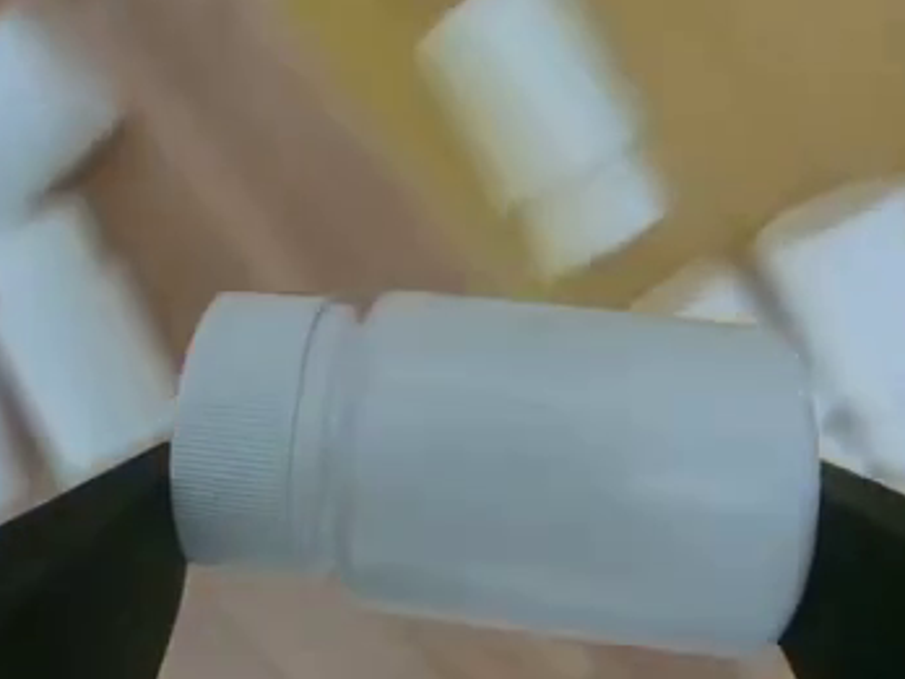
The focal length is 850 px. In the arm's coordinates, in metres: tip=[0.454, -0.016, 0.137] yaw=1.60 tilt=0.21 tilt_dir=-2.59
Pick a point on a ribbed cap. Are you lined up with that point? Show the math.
Ribbed cap: at (232, 472)
Going straight down, the gripper lands at: (468, 470)
Gap right in the image ≈ -0.025 m
Gap up in the image ≈ 0.006 m
Image right, in the arm's axes = (cos(yaw), sin(yaw)) = (cos(1.60), sin(1.60)) = (-0.029, 1.000)
Image up, in the arm's axes = (-sin(yaw), cos(yaw)) = (-1.000, -0.029)
Move = gap right · image right + gap up · image up = -0.025 · (-0.029, 1.000) + 0.006 · (-1.000, -0.029) = (-0.005, -0.025) m
Goal = tip + move = (0.454, -0.016) + (-0.005, -0.025) = (0.449, -0.041) m
Length of the move = √((-0.005)² + (-0.025)²) = 0.025 m
Lined up (within 0.02 m)? 0.025 ≥ 0.02, so no
